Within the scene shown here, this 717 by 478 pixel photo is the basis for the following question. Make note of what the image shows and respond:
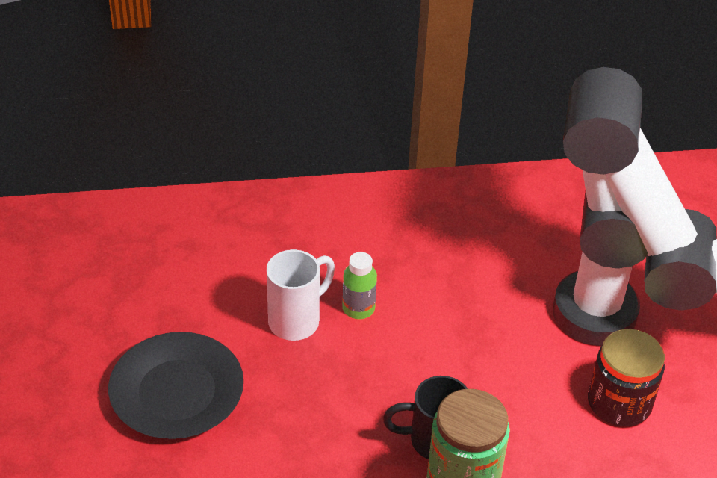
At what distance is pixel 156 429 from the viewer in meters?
1.634

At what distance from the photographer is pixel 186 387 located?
5.552 ft

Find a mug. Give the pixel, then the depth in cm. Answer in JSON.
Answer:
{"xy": [296, 302], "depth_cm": 170.3}

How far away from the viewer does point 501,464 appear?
4.986ft

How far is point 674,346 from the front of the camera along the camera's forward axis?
1.768m

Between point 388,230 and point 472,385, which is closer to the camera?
point 472,385

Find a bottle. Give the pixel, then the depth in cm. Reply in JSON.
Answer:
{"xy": [359, 287], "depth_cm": 173.9}

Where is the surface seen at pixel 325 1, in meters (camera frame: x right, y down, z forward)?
(-0.096, -0.687, 3.829)

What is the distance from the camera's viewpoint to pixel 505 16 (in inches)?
149.66

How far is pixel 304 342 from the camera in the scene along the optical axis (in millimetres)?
1754

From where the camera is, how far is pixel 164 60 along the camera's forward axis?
3.617 meters

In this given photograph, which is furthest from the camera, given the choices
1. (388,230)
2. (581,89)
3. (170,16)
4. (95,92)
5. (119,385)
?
(170,16)

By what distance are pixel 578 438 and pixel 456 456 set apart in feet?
0.800

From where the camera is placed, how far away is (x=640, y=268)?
1.865 metres

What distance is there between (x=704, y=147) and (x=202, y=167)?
50.98 inches

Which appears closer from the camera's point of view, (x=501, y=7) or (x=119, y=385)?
(x=119, y=385)

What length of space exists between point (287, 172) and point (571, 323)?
5.446 feet

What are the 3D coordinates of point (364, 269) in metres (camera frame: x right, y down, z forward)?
(0.008, 0.039, 1.726)

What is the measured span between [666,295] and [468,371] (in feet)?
0.900
